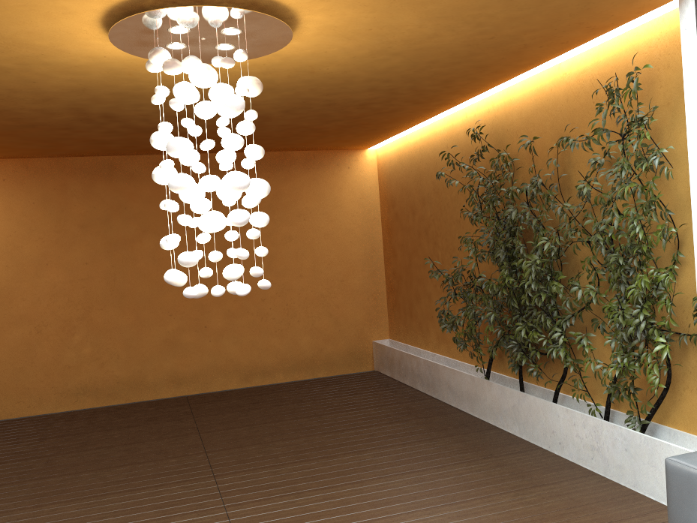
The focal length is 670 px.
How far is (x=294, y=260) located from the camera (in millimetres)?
8713

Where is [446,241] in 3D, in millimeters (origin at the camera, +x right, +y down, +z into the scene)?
(1058, -220, 7212)

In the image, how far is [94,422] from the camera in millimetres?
7170

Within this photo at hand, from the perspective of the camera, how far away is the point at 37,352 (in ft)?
25.6

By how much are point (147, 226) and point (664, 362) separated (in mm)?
6026

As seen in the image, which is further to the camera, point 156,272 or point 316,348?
point 316,348

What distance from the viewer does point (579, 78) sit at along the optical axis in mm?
4884

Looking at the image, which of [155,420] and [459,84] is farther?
[155,420]

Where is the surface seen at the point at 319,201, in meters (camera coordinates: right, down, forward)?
(-0.39, -0.80, 8.81)

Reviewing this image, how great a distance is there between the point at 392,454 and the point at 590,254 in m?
2.20

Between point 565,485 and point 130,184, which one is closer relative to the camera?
point 565,485

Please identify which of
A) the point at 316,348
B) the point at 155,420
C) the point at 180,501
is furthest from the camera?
the point at 316,348

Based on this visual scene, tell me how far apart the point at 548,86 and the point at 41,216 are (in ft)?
19.2

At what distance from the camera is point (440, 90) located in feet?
18.9

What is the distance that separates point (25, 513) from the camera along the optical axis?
4668 millimetres

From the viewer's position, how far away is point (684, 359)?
4139mm

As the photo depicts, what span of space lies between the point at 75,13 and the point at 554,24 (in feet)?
9.13

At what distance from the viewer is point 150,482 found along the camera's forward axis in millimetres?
5137

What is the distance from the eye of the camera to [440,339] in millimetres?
7533

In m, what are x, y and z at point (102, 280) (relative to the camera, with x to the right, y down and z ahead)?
(-2.96, 0.22, 8.01)

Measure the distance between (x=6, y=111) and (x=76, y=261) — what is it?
9.35 feet

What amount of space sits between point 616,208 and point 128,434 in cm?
496

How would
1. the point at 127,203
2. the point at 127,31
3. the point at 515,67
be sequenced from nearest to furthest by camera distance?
the point at 127,31 → the point at 515,67 → the point at 127,203
